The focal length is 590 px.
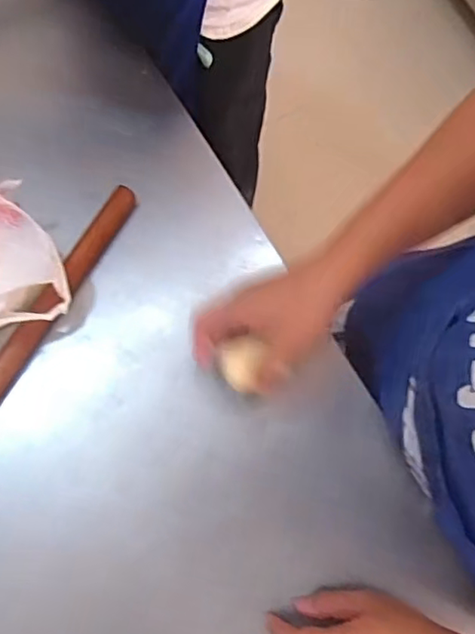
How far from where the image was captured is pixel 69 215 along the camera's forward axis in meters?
0.656

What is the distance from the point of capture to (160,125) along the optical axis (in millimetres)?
702

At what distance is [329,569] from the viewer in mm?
585

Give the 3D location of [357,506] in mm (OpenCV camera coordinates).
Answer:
(118, 190, 605)

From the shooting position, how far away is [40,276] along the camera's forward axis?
539mm

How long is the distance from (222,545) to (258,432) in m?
0.116

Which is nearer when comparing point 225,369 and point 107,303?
point 225,369

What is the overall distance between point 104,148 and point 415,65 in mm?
1186

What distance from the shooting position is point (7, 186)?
0.575m

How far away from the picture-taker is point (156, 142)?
2.266ft

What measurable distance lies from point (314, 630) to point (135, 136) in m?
0.554

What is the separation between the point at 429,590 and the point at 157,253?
436 mm

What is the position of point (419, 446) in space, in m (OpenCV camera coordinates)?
(0.161, 0.116, 0.548)

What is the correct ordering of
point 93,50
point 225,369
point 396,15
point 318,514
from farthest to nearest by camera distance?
point 396,15, point 93,50, point 318,514, point 225,369

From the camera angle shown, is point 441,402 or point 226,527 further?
point 226,527

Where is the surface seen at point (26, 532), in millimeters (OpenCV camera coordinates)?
(-205, 208, 549)

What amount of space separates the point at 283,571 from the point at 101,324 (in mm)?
309

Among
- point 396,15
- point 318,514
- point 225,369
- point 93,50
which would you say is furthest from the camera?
point 396,15

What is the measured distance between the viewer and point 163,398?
0.604 m

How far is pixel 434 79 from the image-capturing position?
1.604 metres

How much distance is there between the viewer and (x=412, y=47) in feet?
5.153

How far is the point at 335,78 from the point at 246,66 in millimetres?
835

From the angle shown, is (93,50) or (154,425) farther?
(93,50)
